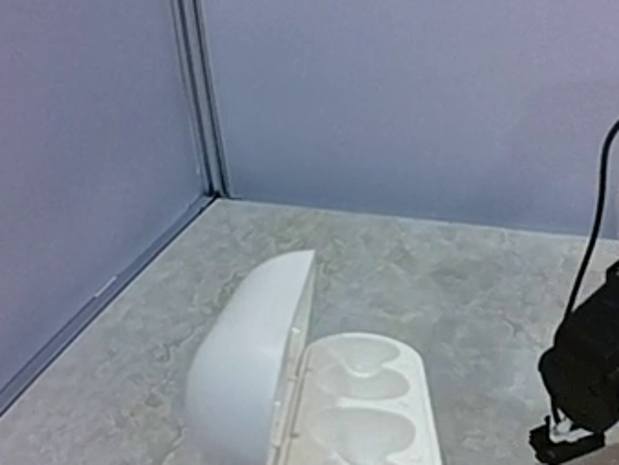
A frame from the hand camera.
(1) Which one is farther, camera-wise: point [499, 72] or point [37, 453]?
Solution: point [499, 72]
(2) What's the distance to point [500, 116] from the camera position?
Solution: 76.1 cm
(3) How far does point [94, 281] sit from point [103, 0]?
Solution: 34.1 cm
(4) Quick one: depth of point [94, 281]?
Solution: 74.0 cm
